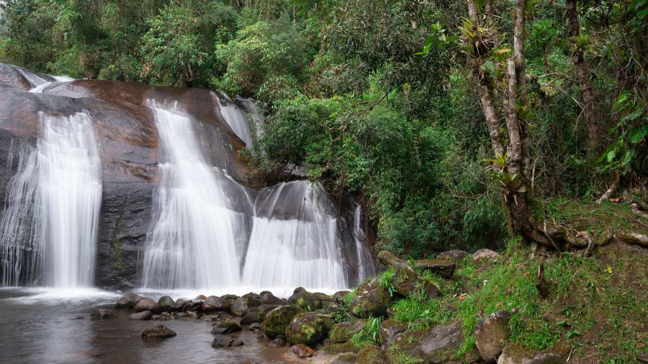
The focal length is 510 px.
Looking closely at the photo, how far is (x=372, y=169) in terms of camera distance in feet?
40.6

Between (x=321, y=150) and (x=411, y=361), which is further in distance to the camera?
(x=321, y=150)

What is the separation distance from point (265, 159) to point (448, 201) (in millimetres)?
5852

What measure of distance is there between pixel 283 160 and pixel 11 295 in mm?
7653

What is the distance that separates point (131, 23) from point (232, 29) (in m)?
4.24

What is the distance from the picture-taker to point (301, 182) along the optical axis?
1451 cm

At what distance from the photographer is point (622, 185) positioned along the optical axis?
710 centimetres

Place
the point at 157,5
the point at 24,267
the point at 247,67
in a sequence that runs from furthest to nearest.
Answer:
the point at 157,5 > the point at 247,67 > the point at 24,267

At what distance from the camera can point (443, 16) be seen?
8.67m

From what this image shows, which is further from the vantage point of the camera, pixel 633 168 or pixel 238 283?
pixel 238 283

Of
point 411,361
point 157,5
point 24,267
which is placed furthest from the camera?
point 157,5

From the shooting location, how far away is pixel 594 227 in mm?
6191

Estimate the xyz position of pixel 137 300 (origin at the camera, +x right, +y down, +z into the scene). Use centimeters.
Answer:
(-380, 242, 1038)

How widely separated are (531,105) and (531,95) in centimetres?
47

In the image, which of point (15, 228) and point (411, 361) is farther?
point (15, 228)

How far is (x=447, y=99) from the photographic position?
10.3 meters

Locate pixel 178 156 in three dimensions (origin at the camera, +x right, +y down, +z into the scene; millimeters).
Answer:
(-4230, -753, 14758)

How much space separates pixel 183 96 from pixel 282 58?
3.73 m

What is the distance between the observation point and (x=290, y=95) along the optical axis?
16531mm

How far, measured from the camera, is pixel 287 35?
1845 cm

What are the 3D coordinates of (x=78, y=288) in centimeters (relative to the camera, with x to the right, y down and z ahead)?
(-583, 253, 1207)

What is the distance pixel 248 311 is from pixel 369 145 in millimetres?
4292

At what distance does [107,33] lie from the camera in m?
21.6
